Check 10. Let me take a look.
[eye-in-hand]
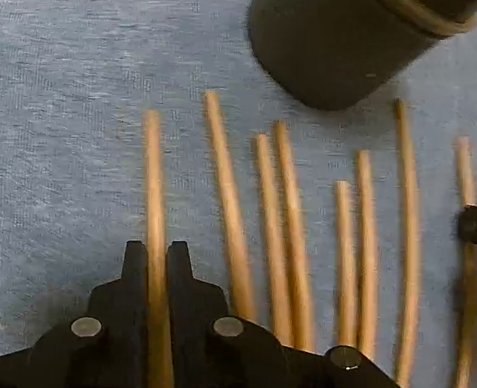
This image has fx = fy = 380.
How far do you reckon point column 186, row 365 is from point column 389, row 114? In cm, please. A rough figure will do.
17 cm.
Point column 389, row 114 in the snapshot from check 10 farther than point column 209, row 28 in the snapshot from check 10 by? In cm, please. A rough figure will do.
3 cm.
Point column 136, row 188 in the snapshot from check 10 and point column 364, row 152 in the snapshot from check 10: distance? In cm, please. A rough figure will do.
11 cm.
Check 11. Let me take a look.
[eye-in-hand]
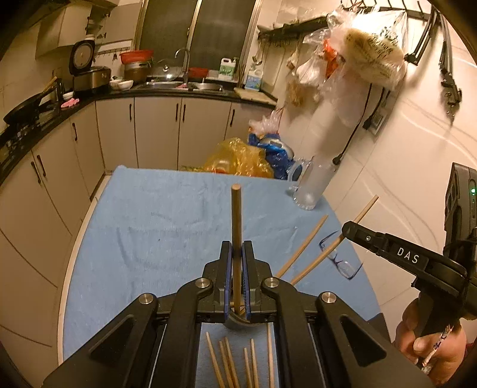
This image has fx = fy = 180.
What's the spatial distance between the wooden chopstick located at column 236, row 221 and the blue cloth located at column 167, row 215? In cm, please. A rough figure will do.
34 cm.
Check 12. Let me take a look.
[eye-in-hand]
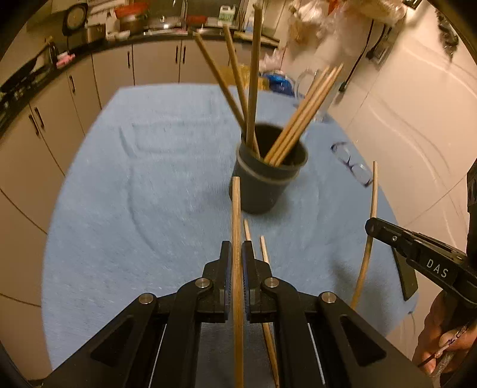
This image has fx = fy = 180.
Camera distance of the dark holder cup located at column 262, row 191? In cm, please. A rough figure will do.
21 cm.
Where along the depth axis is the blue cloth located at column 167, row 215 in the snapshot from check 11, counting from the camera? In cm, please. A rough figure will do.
40 cm.
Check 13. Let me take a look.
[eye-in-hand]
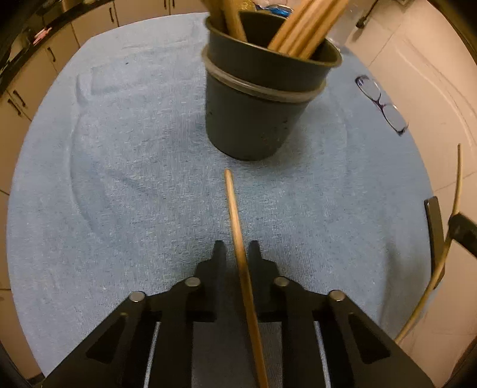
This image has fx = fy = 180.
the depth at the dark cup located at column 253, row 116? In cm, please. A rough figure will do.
10 cm.
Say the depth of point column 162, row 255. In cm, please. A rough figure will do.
12 cm.
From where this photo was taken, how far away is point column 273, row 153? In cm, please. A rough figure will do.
15 cm.
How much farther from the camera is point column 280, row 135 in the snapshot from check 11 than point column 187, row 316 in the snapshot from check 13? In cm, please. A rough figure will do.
115 cm.
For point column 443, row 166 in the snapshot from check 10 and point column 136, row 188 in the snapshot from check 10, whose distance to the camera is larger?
Point column 443, row 166 in the snapshot from check 10.
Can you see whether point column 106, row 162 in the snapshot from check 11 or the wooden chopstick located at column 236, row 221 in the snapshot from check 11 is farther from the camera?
Point column 106, row 162 in the snapshot from check 11.
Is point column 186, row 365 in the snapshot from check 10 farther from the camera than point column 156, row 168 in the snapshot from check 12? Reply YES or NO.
NO.
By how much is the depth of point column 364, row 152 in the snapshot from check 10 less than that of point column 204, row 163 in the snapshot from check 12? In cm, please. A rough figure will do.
12 cm.
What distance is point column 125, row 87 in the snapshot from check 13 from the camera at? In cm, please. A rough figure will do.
16 cm.
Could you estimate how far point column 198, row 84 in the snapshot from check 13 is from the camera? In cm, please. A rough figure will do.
17 cm.
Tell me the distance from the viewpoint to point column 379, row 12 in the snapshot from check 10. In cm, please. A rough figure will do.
11 cm.
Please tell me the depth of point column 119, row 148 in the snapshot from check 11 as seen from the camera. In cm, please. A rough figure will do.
128 cm.
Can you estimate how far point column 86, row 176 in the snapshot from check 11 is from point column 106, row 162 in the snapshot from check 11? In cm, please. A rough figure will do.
33 cm.
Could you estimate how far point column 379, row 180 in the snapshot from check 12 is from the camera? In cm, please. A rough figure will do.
48 cm.
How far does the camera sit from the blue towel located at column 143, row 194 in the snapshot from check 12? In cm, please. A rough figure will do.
24 cm.
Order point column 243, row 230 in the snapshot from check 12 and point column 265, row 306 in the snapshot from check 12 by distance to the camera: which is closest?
Point column 265, row 306 in the snapshot from check 12.
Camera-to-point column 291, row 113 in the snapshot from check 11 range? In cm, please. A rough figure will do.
106 cm.
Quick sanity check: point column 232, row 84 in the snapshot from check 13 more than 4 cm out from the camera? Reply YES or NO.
YES.
